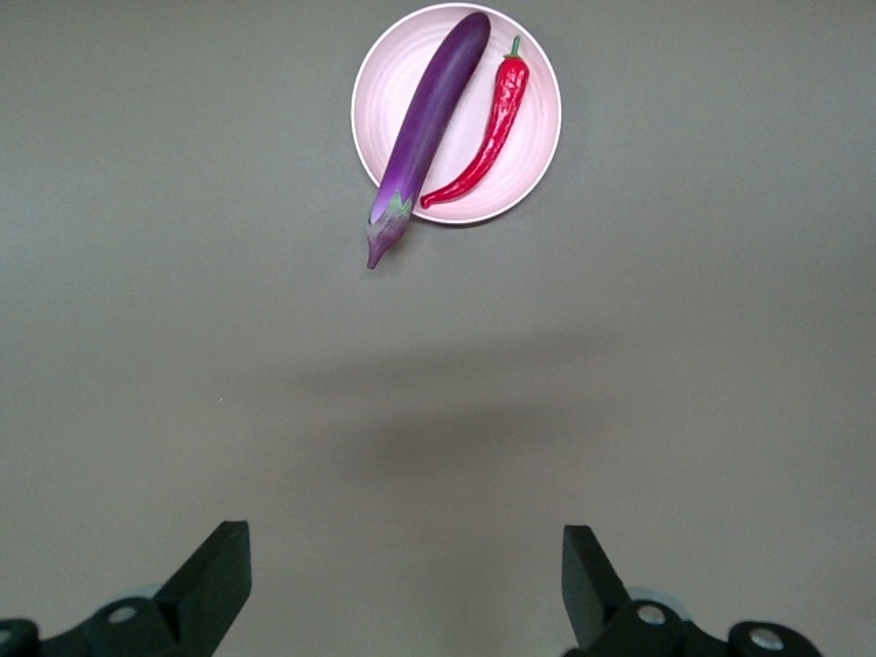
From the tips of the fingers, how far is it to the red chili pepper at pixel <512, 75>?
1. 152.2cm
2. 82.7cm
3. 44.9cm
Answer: 3. 44.9cm
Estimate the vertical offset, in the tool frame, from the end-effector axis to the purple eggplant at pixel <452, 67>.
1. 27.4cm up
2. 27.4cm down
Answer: 1. 27.4cm up
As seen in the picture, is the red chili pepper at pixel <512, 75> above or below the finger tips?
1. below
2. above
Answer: 2. above
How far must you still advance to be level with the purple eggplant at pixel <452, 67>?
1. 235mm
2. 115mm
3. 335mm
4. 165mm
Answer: 3. 335mm
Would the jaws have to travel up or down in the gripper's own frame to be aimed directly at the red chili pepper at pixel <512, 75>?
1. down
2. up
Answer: 2. up
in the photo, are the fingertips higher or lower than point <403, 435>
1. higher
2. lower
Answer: 2. lower
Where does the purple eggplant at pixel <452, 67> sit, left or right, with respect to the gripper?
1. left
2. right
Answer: 2. right
